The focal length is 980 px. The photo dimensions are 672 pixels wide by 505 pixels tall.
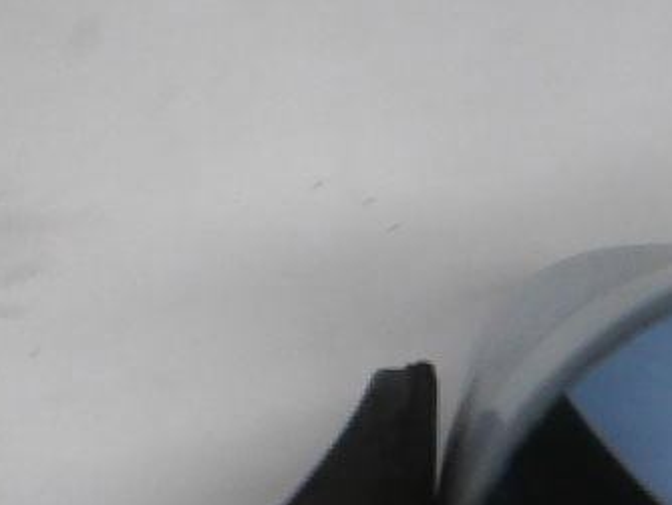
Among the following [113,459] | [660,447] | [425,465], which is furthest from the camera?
[113,459]

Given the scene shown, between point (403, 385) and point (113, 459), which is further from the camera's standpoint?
point (113, 459)

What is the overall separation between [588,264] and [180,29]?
0.119 m

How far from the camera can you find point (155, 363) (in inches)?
9.80

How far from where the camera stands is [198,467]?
24.6 cm

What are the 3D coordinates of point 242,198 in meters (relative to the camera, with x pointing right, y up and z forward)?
(-0.023, 0.014, 0.252)

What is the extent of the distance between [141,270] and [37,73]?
0.056m

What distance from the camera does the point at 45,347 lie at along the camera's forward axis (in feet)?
0.820

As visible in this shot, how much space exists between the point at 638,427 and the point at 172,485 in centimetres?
11.2

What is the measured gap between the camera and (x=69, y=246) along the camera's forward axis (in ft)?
0.827

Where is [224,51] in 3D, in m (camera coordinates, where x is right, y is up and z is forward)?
(-0.028, 0.051, 0.256)

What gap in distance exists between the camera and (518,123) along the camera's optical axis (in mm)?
253

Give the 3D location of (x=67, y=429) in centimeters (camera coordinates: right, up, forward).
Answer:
(-6.3, -4.2, 24.8)

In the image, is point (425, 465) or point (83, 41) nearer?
point (425, 465)

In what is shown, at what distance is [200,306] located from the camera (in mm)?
250

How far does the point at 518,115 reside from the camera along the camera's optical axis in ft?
0.830

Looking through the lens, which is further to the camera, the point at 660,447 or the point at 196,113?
the point at 196,113

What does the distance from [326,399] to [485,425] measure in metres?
0.137

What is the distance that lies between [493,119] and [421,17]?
3.3 centimetres

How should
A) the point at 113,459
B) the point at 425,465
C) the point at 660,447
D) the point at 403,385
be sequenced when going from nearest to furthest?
the point at 425,465 → the point at 403,385 → the point at 660,447 → the point at 113,459

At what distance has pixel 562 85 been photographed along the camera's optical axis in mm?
253

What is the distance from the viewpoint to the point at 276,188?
253mm

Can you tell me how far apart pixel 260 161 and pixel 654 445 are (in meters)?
0.118
